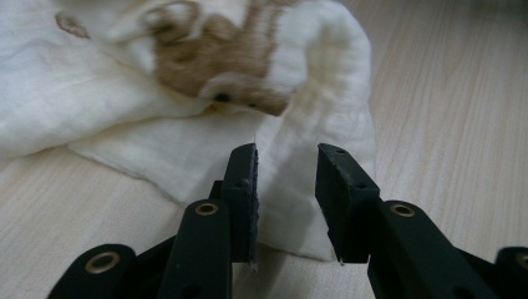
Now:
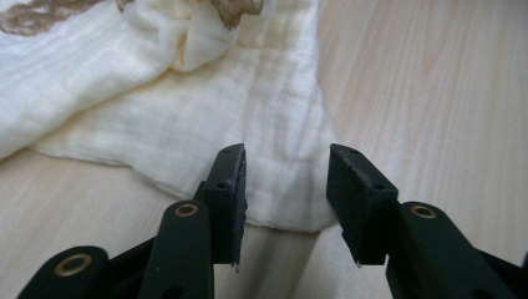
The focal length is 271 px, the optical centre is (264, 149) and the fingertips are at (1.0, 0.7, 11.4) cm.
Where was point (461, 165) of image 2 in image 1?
[474, 169]
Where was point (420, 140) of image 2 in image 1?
[436, 146]
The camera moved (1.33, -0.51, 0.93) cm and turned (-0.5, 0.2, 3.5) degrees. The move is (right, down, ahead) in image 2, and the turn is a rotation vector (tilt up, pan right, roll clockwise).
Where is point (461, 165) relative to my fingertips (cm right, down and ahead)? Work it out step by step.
Same point in image 1: (474, 169)
Lens distortion: small
Corrected for the turn = (474, 169) rotated by (0.5, -0.2, -3.5) degrees = (473, 154)
Disparity in x = 473 - 461 = 12 px
Pixels from centre = 473 - 264 = 209 px
Depth = (focal length × move right - pixels from centre × move ahead) / disparity = (271 × 1.33 - 209 × 0.93) / 12 = (360.43 - 194.37) / 12 = 166.06 / 12 = 13.8 cm
Right of the camera = (x - centre x) × depth / focal length = (461 - 264) × 13.8 / 271 = 10.0 cm
Down from the camera = (y - centre y) × depth / focal length = (165 - 149) × 13.8 / 271 = 0.8 cm
Offset = (right, down, depth) - fingertips = (10.0, 0.8, 13.8) - (1.0, 0.7, 11.4) = (9.0, 0.1, 2.4) cm
Would closing now pinch that exact spot? no
